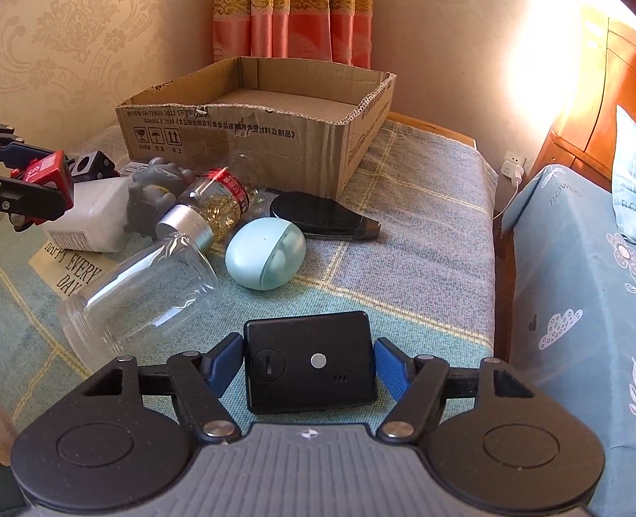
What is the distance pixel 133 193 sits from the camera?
0.592 ft

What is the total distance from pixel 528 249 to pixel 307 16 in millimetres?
847

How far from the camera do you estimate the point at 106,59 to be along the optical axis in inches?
12.69

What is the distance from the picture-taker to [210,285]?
0.190m

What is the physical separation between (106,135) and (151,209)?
279 millimetres

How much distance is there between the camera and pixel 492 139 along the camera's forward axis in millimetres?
927

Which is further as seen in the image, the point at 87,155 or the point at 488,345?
the point at 87,155

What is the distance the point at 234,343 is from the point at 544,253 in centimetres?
78.6

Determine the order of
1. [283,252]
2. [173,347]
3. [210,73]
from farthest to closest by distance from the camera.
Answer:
[210,73] → [283,252] → [173,347]

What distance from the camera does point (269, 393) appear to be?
12.4 cm

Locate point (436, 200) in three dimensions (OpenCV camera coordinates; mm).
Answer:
(117, -57, 279)

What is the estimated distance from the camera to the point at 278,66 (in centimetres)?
39.7

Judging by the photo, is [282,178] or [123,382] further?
[282,178]

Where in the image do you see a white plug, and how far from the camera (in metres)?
(512, 167), 0.934 metres

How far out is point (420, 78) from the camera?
0.881 m

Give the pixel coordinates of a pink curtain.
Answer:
[293,26]

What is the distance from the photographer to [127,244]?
0.706 feet

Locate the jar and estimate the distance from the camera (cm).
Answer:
[140,292], 15.5 cm

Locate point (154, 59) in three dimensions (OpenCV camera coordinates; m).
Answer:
(-0.304, -0.381, 0.418)

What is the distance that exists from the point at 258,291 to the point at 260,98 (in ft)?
1.112
